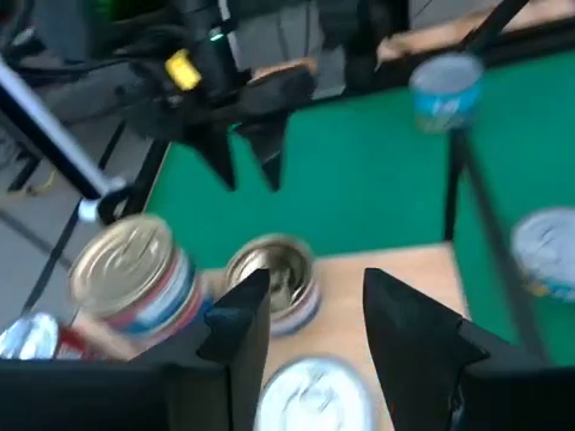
Estimate how far from the lens the surface at (246, 193) is. I need it in centimetres. A rough figure will do. Number only. Answer: 55
Estimate how far from the lens the surface at (399, 116) is. I need it in centimetres. A rough figure will do. Number only. Answer: 57
Estimate how far from the lens the surface at (121, 161) is. I need it in centimetres. A rough figure will do. Number only. Answer: 244
Estimate how far from the lens the surface at (283, 273) is. I need it in centimetres. A rough figure will do. Number only. Answer: 33
Estimate how far from the lens the surface at (530, 122) is. I need it in centimetres. A rough figure will do. Number only. Answer: 49
Estimate how far from the lens the surface at (247, 405) is. I need it in centimetres. A rough figure will do. Number only. Answer: 7
What's the z-distance of the surface at (412, 281) from the camera? I need it in centimetres. A rough figure will do. Number only. Answer: 34
